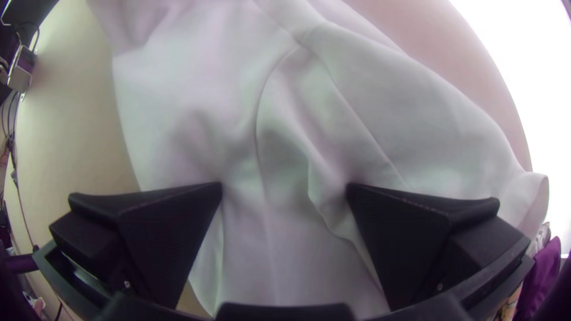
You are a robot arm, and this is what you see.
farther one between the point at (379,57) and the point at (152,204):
the point at (379,57)
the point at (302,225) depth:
99 millimetres
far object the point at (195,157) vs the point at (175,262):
the point at (195,157)
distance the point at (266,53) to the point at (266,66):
10 millimetres
